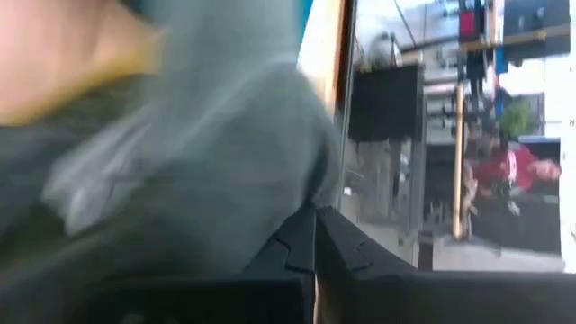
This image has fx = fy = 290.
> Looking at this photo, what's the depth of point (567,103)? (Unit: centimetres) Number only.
253.5
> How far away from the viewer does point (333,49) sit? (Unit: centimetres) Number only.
52.2
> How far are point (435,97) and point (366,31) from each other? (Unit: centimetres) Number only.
91.7
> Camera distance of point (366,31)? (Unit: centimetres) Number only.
279.8
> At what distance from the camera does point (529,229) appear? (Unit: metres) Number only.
2.613
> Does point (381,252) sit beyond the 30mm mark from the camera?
yes
